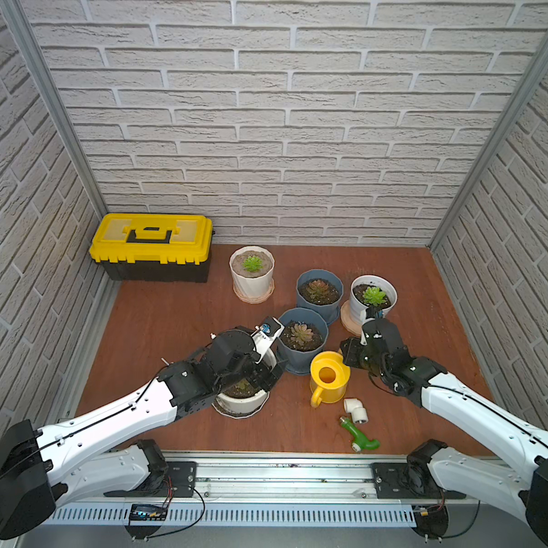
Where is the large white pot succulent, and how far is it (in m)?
(240, 400), 0.734 m
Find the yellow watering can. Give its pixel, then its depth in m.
(328, 381), 0.788 m
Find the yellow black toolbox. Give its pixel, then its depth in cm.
(176, 248), 102.4 cm
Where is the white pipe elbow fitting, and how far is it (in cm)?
(359, 413), 82.6 cm
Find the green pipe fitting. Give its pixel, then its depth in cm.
(360, 441), 80.1 cm
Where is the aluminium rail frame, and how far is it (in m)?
(318, 491), 0.757 m
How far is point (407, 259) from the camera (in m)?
1.202
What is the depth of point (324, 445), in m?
0.804
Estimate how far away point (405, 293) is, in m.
1.100
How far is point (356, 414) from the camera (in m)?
0.824
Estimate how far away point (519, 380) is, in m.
0.858
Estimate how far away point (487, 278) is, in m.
0.977
